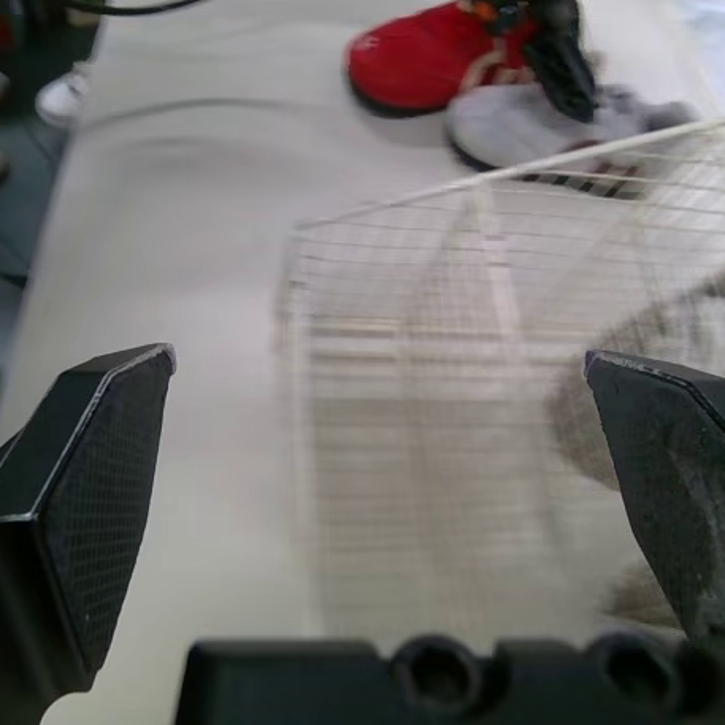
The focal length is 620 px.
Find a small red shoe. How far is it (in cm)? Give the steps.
Pixel: (414, 62)
Edge pixels: (353, 85), (530, 29)
Size in pixels = √((530 − 353)² + (85 − 29)²) = 186 px
Real size ≈ 11.4 cm
Depth = focal length × real size ÷ size in pixels = 620 × 11.4 ÷ 186 = 38.0 cm
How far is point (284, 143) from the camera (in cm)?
37.6
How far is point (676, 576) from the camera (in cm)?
7.6
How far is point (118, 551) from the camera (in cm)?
7.6
